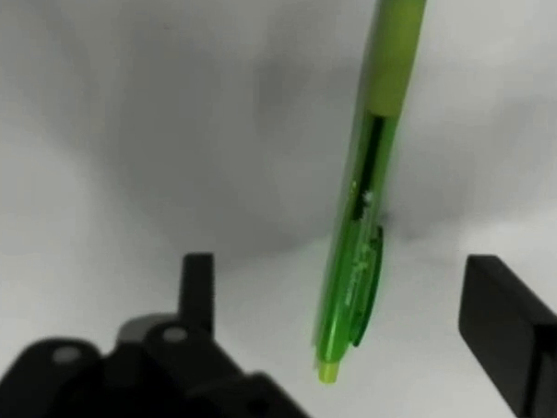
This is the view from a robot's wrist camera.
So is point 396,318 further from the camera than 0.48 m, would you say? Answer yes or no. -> no
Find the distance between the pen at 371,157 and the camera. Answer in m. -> 0.193
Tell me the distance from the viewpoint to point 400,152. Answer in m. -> 0.199
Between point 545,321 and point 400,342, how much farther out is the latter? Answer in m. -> 0.089
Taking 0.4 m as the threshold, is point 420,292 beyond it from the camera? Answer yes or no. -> no
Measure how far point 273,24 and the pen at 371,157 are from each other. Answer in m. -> 0.046
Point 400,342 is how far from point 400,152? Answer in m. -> 0.065
